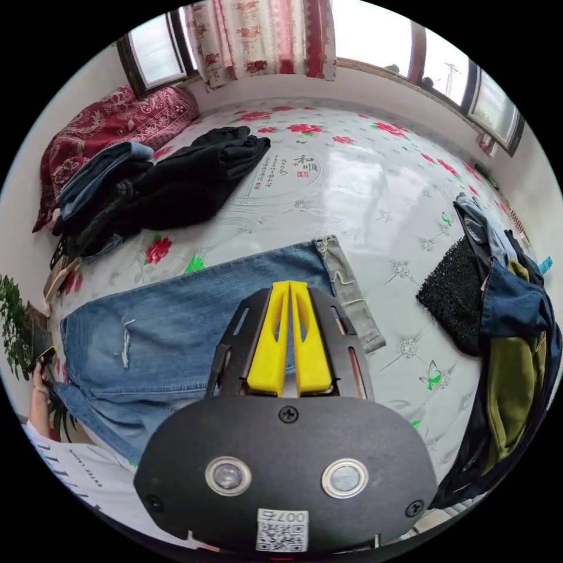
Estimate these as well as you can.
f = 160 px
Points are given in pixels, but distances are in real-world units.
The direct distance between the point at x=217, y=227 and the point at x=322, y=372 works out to thirty-five centimetres.
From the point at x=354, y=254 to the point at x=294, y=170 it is twenty-nine centimetres.
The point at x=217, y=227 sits thirty-three centimetres from the camera.
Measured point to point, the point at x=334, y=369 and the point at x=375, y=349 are twenty-one centimetres apart.
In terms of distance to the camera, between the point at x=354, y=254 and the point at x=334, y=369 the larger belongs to the point at x=354, y=254.
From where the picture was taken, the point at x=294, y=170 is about thirty-eight centimetres away.
